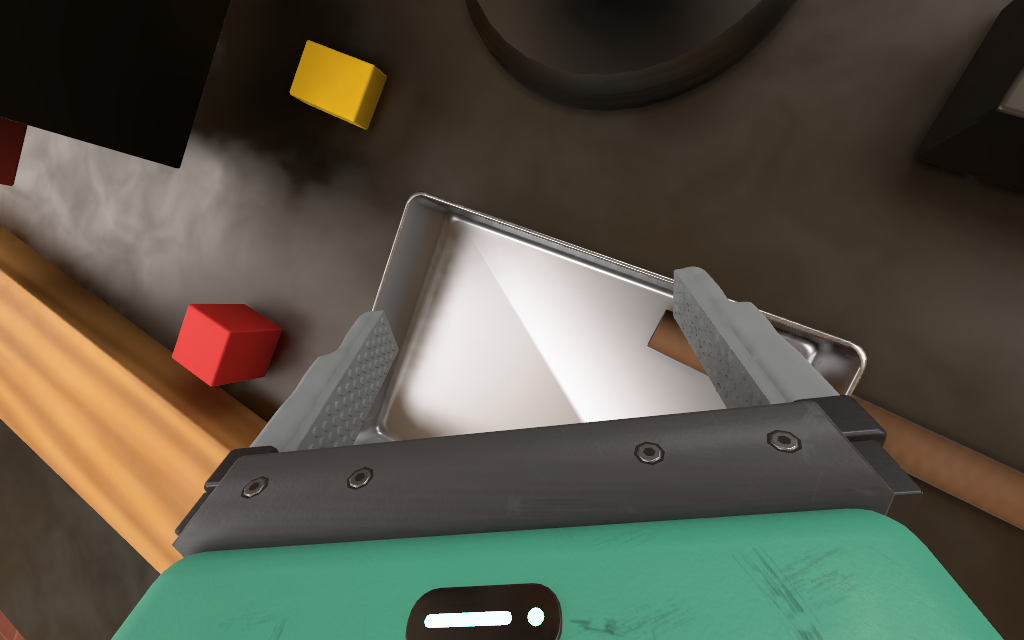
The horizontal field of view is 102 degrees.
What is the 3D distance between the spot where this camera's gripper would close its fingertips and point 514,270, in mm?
137

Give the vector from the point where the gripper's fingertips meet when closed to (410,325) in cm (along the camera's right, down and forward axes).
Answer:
(-8.4, 0.7, 15.7)

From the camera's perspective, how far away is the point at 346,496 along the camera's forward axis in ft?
0.236

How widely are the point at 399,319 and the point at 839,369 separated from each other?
0.871ft

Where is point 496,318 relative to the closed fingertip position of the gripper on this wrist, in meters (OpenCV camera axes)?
(-0.017, 0.002, 0.138)

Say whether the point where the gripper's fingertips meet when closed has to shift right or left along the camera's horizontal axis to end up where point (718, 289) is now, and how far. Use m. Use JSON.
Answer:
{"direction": "right", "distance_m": 0.061}

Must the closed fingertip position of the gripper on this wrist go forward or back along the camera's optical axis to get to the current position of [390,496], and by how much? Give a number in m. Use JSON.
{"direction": "back", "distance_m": 0.094}

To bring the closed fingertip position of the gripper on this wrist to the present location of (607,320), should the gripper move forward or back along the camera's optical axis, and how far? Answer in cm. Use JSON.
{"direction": "forward", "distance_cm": 11.4}

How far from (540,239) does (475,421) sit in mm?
143

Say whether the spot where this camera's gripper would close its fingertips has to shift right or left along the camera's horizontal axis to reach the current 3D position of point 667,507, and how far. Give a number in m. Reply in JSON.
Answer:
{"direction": "right", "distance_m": 0.017}

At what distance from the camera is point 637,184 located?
0.274 meters

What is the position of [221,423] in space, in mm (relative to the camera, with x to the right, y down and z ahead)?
(-243, 86, 350)

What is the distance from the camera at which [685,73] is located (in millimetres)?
247

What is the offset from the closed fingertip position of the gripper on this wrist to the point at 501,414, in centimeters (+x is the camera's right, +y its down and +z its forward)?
(-1.3, 7.1, 13.9)

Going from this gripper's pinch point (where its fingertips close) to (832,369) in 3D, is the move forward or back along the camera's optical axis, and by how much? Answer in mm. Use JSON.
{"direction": "forward", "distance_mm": 52}

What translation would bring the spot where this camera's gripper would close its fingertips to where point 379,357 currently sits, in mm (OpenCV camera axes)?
(-55, 17, -8)

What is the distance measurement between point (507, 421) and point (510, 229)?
136 mm

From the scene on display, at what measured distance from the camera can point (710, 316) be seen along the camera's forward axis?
0.123 metres

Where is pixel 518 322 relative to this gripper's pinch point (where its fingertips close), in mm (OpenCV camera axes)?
(-1, 5, 133)

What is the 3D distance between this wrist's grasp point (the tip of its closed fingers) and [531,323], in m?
0.130
